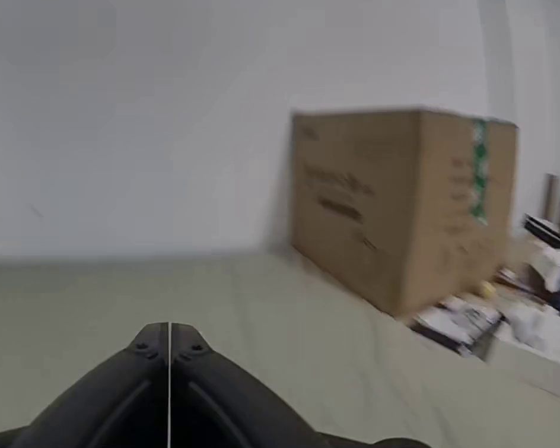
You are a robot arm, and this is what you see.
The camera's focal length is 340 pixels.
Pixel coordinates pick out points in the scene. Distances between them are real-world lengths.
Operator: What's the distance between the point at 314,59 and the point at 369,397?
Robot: 1140 mm
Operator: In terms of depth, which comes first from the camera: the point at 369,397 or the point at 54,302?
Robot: The point at 369,397
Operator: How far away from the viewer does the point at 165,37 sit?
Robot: 945 mm
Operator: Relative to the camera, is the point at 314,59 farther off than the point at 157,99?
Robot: Yes
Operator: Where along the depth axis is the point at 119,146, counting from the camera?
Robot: 975 mm
